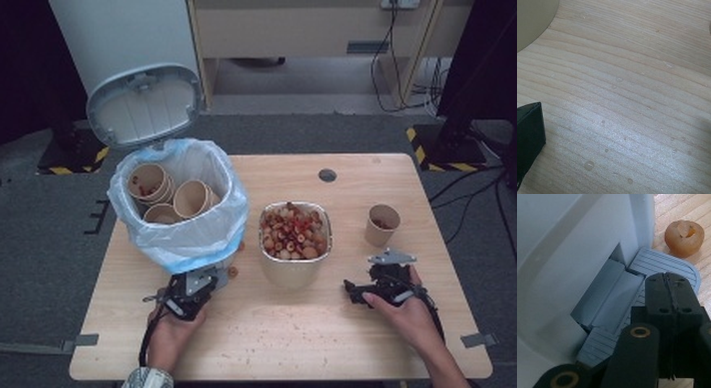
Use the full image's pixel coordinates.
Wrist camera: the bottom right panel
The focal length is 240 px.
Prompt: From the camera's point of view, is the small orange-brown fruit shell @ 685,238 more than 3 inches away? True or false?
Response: true

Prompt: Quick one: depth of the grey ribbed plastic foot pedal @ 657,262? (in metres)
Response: 0.117 metres

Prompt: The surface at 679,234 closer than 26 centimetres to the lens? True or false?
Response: true

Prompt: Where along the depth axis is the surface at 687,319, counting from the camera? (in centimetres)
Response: 7.4 centimetres

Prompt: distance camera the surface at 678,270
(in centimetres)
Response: 10.8 centimetres

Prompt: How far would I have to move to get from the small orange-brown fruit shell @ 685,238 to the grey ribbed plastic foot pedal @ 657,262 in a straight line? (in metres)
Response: 0.025 metres

